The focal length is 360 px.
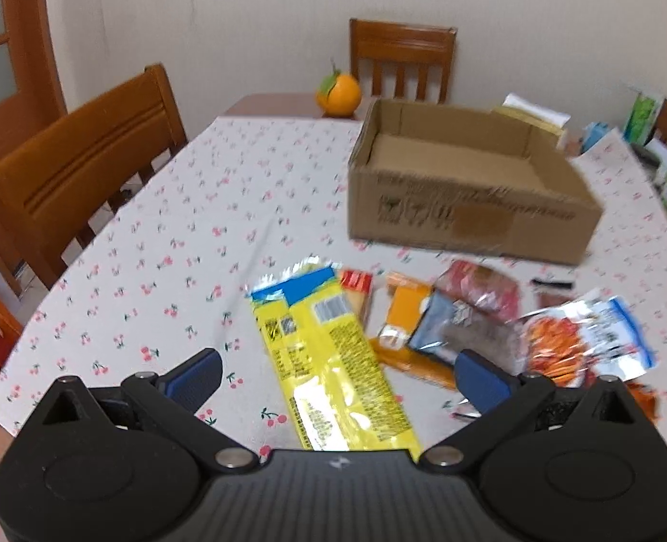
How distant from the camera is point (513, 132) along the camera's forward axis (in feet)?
1.511

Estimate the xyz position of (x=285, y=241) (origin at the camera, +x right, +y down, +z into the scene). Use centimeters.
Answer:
(-4.7, -2.9, 34.7)

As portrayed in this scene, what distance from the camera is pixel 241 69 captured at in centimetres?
127.7

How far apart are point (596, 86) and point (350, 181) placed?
4.781ft

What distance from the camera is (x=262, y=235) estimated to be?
352mm

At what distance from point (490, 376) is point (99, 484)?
0.111m

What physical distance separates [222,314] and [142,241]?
150mm

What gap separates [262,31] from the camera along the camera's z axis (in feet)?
3.791

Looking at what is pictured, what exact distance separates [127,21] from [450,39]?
1.392 meters

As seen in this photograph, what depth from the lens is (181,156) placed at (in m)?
0.493

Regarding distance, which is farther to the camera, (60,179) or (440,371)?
(60,179)

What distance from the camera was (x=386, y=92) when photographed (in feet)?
4.002

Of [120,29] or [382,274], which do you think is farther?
[120,29]

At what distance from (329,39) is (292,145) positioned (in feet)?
3.102

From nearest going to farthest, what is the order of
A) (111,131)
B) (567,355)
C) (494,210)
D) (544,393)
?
(544,393)
(567,355)
(494,210)
(111,131)

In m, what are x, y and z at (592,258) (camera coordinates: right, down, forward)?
(0.296, -0.014, 0.331)

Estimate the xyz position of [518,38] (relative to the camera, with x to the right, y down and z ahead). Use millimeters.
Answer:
(692, -875, 1002)

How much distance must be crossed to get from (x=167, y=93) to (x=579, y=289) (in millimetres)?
671

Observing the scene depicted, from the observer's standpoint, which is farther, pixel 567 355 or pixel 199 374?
pixel 567 355

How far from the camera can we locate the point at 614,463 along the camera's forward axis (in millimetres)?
45

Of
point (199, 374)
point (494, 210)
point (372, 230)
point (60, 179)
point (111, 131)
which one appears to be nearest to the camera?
point (199, 374)

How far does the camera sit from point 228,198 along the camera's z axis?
403 mm

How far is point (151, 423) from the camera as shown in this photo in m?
0.071
